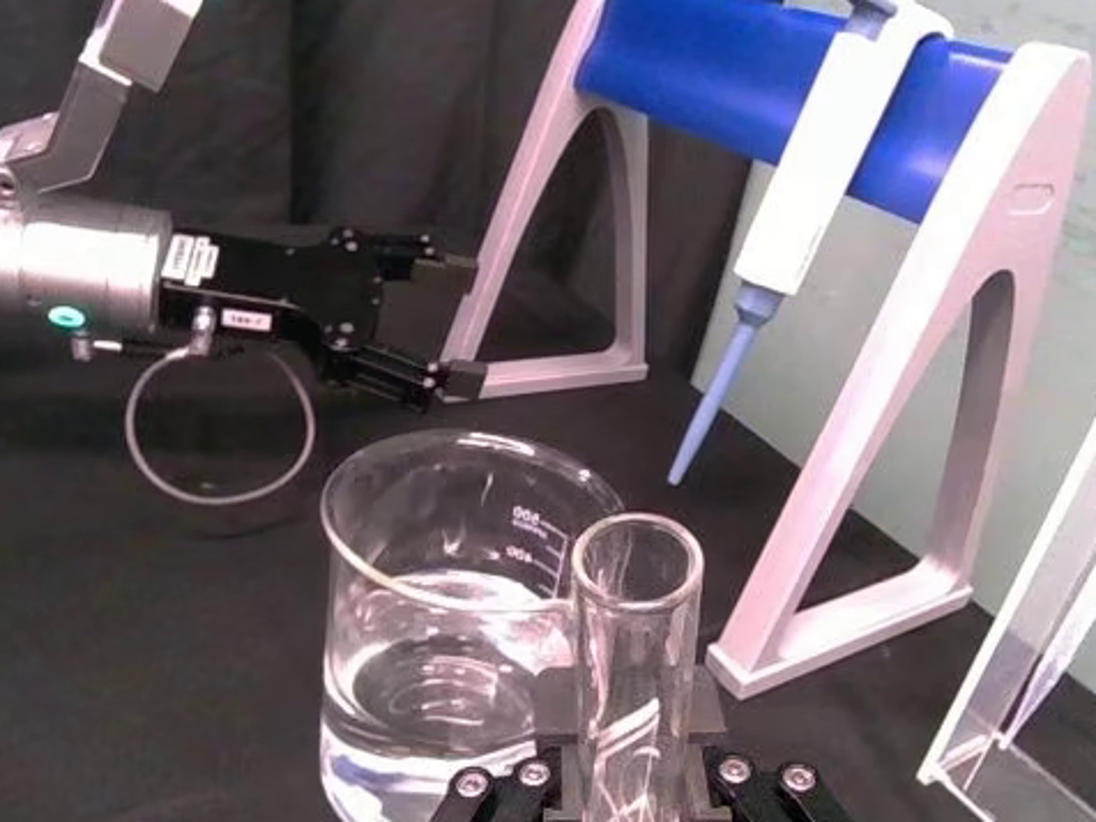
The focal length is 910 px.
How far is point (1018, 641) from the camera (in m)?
0.337
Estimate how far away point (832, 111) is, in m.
0.354
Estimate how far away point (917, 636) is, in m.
0.456
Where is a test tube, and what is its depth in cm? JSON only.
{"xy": [638, 562], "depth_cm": 13.3}
